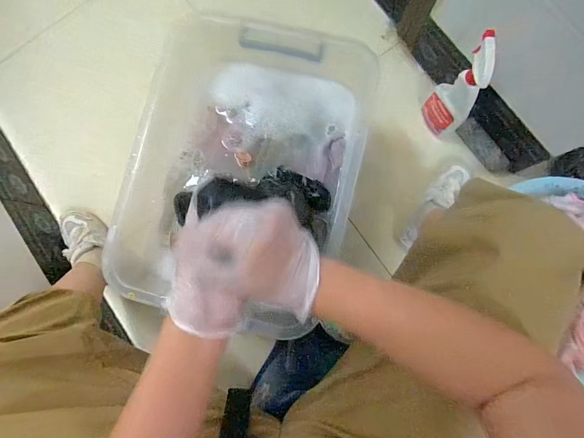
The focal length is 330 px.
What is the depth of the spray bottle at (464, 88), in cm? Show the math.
Opposite edges: (495, 36), (422, 117)
True size ≈ 22.1 cm
Size in pixels = sqrt((495 - 422)^2 + (117 - 36)^2) = 109 px
Distance from the camera = focal length * true size / size in pixels = 330 * 22.1 / 109 = 66.9 cm
